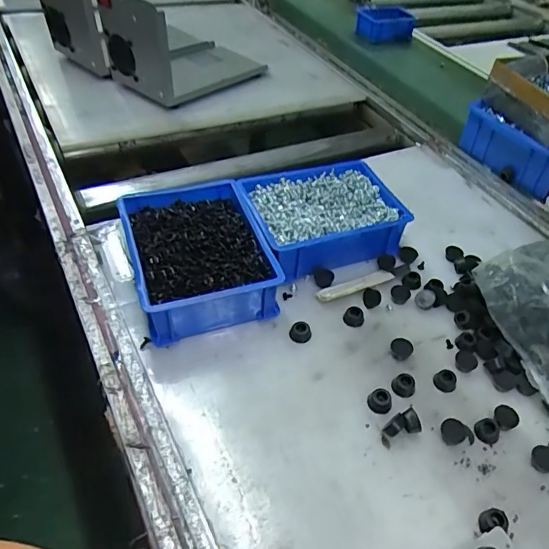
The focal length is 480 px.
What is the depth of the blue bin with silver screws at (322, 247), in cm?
65.2
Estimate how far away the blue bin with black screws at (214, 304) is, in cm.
57.8
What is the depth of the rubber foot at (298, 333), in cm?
54.1
